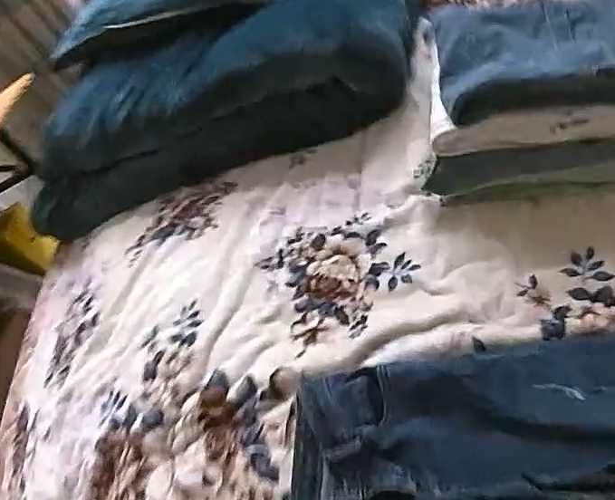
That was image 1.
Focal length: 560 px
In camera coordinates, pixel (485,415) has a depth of 49.2 centimetres.
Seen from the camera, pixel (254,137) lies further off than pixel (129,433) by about 18.6 centimetres.
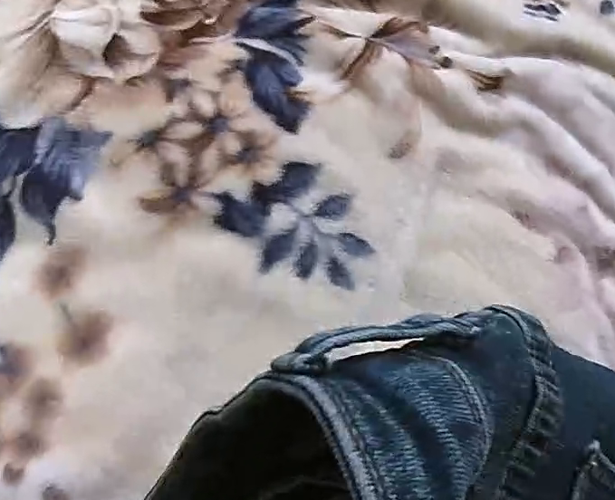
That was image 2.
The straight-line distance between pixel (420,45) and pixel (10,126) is 23.0 centimetres.
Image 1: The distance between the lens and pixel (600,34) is 52.3 centimetres.
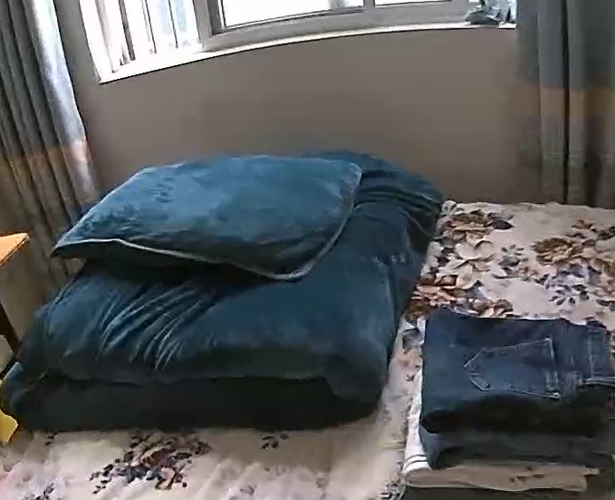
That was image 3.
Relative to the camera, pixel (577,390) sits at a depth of 59.9 centimetres.
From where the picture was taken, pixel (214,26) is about 174.8 centimetres away.
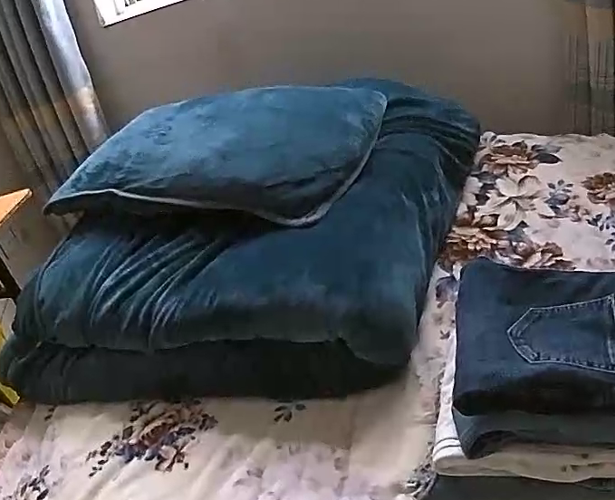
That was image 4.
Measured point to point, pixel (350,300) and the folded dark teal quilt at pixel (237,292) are 16.4 centimetres apart.
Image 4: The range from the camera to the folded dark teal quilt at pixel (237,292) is 78.5 centimetres.
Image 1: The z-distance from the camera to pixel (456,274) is 61.9 centimetres.
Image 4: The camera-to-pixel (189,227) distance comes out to 91.7 centimetres.
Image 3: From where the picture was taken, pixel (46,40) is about 165.0 centimetres away.
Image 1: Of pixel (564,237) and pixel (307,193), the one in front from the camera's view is pixel (564,237).
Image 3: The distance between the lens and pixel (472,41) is 145.7 centimetres.
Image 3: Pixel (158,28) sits 190.9 centimetres from the camera.
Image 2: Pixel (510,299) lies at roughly 26.7 centimetres from the camera.
